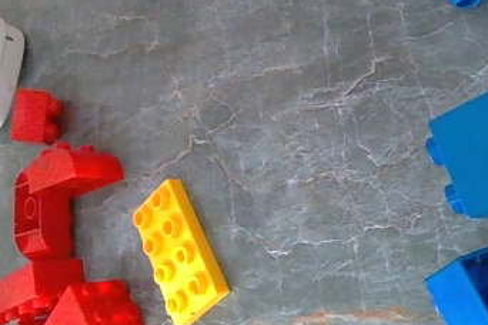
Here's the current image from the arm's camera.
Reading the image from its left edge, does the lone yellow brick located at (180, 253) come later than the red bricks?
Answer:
Yes
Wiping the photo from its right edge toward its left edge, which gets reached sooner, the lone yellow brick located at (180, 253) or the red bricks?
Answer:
The lone yellow brick
